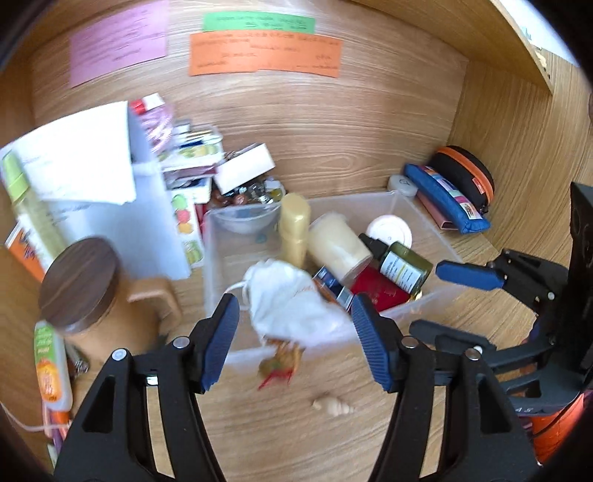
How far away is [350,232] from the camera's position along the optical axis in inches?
9.75

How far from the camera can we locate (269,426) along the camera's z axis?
14.8cm

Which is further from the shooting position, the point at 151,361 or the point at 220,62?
the point at 220,62

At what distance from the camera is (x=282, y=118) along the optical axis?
0.976ft

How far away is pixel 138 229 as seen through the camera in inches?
7.73

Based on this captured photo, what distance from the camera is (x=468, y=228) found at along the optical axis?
0.312 m

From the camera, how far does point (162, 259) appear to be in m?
0.232

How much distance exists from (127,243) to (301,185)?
0.287 meters

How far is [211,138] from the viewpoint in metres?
0.224

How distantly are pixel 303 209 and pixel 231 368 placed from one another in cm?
16.3

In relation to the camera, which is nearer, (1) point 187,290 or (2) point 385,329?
(2) point 385,329

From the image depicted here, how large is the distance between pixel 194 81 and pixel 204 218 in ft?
0.595

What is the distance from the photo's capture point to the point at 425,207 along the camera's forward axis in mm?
419

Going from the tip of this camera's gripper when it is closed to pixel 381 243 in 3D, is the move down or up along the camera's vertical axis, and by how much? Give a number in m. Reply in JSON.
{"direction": "up", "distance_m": 0.030}

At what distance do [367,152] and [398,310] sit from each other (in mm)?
317

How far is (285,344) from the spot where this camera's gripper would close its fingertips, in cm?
3.5

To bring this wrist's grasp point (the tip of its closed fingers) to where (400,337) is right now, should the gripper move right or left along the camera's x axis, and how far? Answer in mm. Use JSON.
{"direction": "right", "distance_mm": 41}

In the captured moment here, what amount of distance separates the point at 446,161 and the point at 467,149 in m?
0.079

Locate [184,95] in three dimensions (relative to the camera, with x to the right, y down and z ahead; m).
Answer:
(-0.145, -0.186, 0.224)

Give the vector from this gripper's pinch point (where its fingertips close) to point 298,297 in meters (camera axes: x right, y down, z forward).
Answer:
(0.002, 0.006, 0.026)

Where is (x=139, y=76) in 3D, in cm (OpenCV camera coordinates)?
(-19.8, -20.6, 17.7)

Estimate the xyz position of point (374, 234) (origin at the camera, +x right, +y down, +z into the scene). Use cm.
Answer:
(9.6, -0.7, 26.7)

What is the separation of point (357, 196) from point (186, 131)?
221 mm

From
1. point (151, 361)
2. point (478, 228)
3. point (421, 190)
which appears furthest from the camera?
point (421, 190)

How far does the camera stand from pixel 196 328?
0.276 ft

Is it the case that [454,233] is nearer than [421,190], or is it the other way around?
[454,233]

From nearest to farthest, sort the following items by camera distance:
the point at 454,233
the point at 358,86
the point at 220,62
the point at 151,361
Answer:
the point at 151,361 → the point at 220,62 → the point at 358,86 → the point at 454,233
